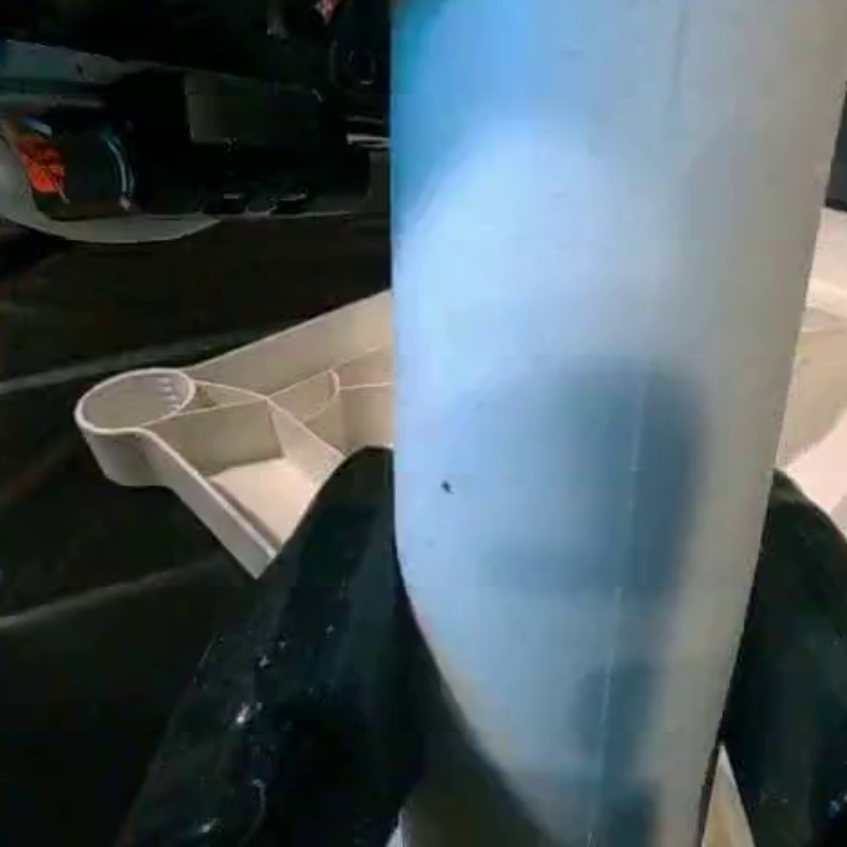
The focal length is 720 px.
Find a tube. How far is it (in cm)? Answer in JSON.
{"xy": [613, 143], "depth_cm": 5.3}
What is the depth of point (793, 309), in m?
0.06
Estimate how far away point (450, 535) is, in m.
0.07
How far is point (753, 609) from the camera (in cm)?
8.0
